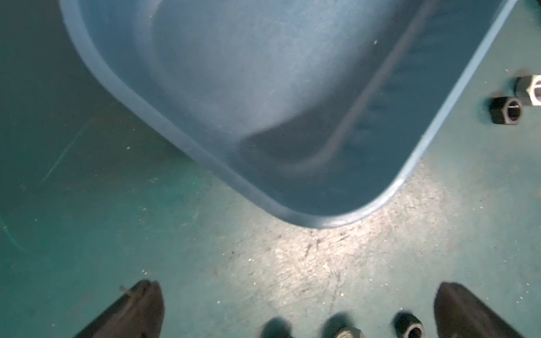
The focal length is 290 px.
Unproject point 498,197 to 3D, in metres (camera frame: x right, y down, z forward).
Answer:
(0.188, 0.022, 0.228)

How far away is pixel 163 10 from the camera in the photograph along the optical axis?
0.528 ft

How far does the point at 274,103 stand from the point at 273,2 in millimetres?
58

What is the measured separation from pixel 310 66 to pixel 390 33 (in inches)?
2.53

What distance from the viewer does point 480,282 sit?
236 millimetres

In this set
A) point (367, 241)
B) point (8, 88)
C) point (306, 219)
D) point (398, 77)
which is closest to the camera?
point (306, 219)

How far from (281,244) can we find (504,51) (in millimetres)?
226

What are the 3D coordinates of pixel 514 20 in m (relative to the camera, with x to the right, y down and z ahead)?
(0.199, -0.113, 0.210)

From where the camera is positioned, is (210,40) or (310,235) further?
(310,235)

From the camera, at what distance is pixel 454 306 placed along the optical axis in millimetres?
86

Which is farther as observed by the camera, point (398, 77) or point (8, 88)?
point (398, 77)

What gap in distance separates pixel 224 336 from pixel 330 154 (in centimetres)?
12.5

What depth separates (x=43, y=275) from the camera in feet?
0.566

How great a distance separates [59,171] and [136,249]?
55mm

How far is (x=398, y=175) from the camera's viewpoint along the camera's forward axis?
0.447 ft

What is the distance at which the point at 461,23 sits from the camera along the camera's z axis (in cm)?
15.9

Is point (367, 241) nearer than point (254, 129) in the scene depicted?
No

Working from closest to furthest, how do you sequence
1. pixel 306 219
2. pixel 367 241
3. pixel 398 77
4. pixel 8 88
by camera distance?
1. pixel 306 219
2. pixel 8 88
3. pixel 398 77
4. pixel 367 241

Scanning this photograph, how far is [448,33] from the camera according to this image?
0.539 ft

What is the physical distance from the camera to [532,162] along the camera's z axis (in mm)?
231

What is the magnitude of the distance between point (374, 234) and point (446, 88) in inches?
4.24

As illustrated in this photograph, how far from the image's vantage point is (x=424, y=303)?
22.7cm

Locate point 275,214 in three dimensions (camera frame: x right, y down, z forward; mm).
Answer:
(3, 17, 123)
